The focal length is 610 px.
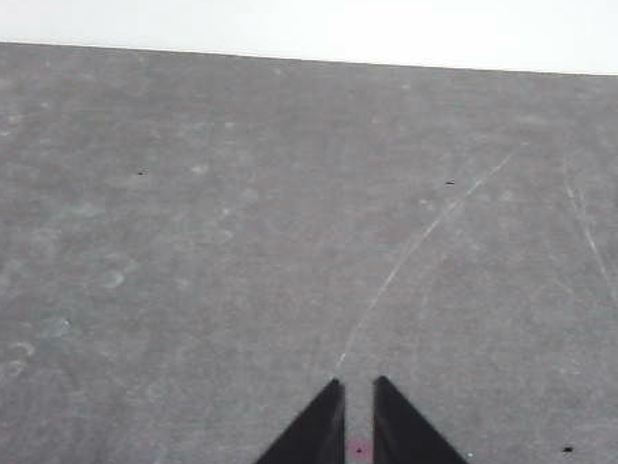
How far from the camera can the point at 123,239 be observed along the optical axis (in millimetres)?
377

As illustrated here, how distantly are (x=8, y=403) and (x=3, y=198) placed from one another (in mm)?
182

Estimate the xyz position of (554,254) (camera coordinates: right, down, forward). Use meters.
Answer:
(0.159, 0.014, 0.387)

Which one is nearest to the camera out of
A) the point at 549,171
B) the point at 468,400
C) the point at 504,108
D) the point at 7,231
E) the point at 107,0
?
the point at 468,400

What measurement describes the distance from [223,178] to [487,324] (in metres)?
0.221

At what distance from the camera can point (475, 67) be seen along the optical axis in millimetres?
706

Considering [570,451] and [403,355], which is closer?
[570,451]

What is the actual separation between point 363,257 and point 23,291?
0.610 feet

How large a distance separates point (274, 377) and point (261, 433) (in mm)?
33

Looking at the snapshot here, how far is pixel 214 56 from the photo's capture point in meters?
0.690

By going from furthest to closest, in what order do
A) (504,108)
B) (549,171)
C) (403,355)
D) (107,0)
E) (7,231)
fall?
(107,0) → (504,108) → (549,171) → (7,231) → (403,355)

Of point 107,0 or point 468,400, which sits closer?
point 468,400

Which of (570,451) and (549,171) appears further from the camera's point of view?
(549,171)

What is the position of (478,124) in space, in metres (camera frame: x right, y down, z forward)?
(0.158, -0.100, 0.569)

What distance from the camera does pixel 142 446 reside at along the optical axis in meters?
0.252

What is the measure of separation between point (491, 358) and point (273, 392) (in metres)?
0.111

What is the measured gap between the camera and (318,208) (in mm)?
422

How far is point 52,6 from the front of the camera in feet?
2.195

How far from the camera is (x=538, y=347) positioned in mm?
312

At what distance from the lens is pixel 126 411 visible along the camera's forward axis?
10.52 inches

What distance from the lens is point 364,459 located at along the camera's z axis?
0.250 metres

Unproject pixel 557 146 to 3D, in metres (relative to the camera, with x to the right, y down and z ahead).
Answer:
(0.222, -0.076, 0.538)

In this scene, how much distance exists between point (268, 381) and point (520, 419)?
4.57 inches
